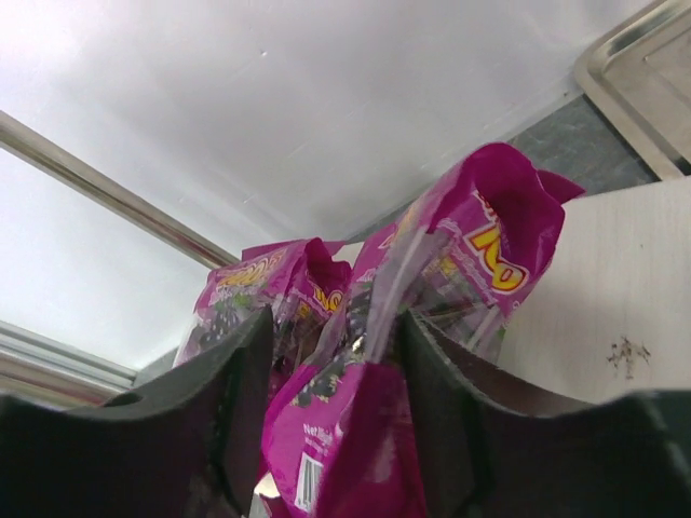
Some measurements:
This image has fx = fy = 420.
Query: From where the camera stands, is the purple candy bag @ (475, 243) or point (18, 91) closer?
Result: Looks like the purple candy bag @ (475, 243).
Query: Camera distance of point (246, 303) (metres)?
Result: Its depth is about 0.279 m.
Query: dist point (23, 230) to the purple candy bag @ (475, 243) (metres)?
Result: approx 0.568 m
Query: Checking: how far is point (246, 303) from point (475, 345) (metres)?
Result: Just about 0.171 m.
Query: what's the real distance point (433, 250) to point (111, 187)
(in metres)
Result: Best guess: 0.324 m.
Query: what's the real distance point (18, 91) to point (336, 109)
(in metres)
Result: I'd say 0.294 m.
Query: depth of point (475, 345)
(in metres)
Result: Around 0.148 m.
